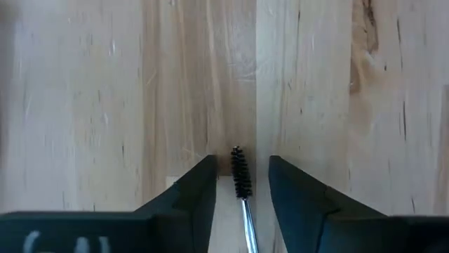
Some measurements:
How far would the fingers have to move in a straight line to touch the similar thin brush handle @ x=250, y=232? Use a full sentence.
From the fingertips, the distance to the similar thin brush handle @ x=250, y=232 comes to 2.8cm.

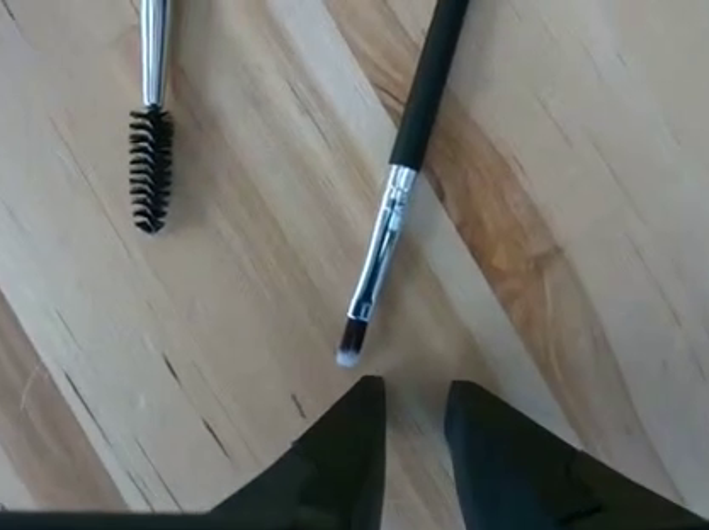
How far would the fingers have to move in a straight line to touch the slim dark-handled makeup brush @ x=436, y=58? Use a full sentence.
From the fingertips, the distance to the slim dark-handled makeup brush @ x=436, y=58 comes to 6.5cm.

